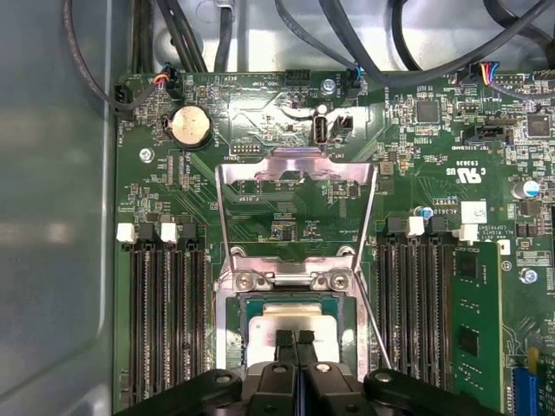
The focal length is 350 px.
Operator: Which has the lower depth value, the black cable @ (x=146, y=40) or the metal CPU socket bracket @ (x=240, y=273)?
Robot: The metal CPU socket bracket
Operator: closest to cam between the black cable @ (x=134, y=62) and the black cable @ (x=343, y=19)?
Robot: The black cable @ (x=343, y=19)
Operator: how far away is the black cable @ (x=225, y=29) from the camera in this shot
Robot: About 19.7 cm
